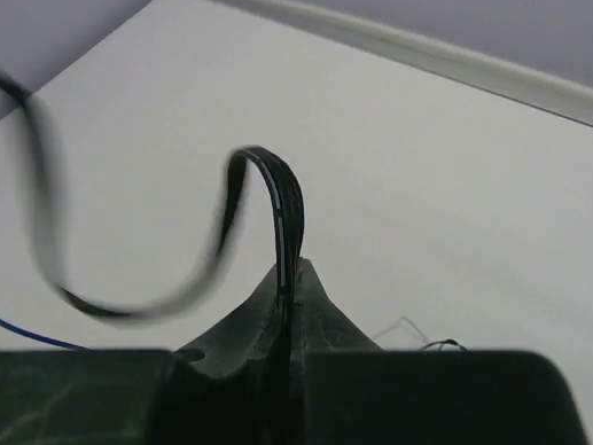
### Please tell me the depth of the point at column 341, row 192 as seen from the camera.
Maybe 14.5 in.

### How far from the camera would you say the point at column 209, row 36 is?
Estimated at 21.4 in.

### How far are the point at column 72, row 275 and the point at column 140, row 34 from each other?
About 13.6 in, straight-line.

### The point at column 72, row 275 — depth?
I'd estimate 15.5 in.

### Please tell me whether the point at column 255, row 251 or the point at column 574, row 220 is farther from the camera.
I think the point at column 255, row 251.

